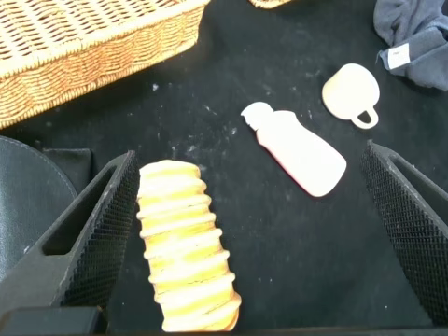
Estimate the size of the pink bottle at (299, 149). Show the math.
Actual size: about 11.5 cm
Opposite edges: (254, 104), (335, 185)
Size in pixels = sqrt((335 - 254)^2 + (185 - 104)^2) = 115 px
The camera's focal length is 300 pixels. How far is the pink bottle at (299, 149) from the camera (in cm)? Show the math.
Distance from the camera = focal length * actual size / size in pixels = 300 * 11.5 / 115 = 30.0 cm
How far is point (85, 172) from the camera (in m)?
0.254
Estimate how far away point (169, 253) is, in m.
0.223
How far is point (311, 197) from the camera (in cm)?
31.8
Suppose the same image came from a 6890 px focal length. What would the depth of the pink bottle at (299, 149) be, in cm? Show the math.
Distance from the camera = focal length * actual size / size in pixels = 6890 * 11.5 / 115 = 689.0 cm
